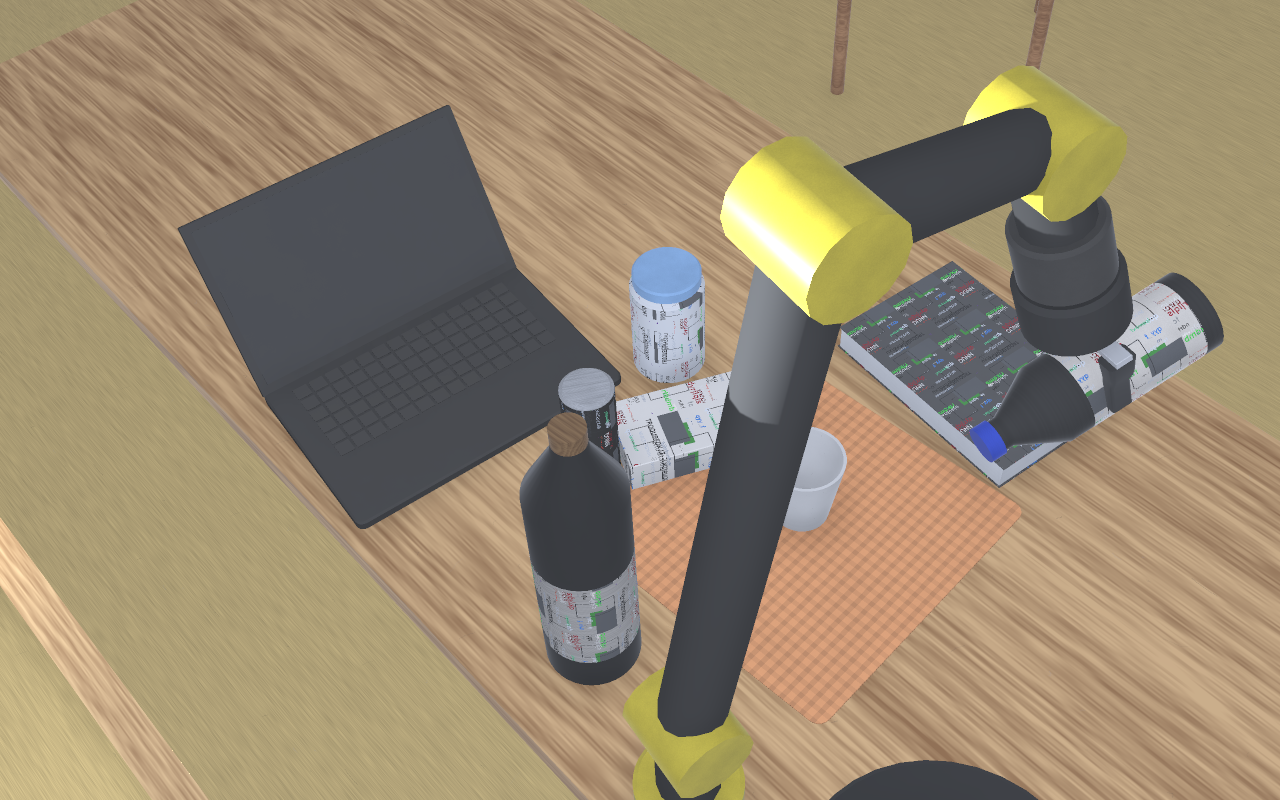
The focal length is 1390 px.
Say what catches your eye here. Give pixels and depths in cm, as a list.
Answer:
- book [948, 360]: 144.2 cm
- laptop [388, 316]: 152.1 cm

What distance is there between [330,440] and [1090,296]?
2.596ft

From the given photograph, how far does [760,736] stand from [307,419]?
579mm

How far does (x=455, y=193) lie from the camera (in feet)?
5.03

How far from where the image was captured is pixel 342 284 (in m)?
1.49

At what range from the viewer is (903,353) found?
1.45 metres

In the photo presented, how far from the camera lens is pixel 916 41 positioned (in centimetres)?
300.5

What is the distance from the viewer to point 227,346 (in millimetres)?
1536

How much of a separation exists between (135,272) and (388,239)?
1.104 ft

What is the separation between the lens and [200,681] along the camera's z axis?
205.2 centimetres

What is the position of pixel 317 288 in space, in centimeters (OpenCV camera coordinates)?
(-34.3, -11.9, 147.7)

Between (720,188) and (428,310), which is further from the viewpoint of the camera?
(720,188)

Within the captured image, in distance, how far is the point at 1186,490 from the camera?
1.36m

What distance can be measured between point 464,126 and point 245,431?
530 mm

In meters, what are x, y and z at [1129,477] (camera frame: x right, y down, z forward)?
(0.484, 0.077, 1.372)

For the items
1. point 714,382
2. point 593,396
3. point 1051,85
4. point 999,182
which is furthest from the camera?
point 714,382

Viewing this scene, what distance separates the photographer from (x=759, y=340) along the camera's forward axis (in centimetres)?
77.9

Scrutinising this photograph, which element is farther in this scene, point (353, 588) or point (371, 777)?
point (353, 588)
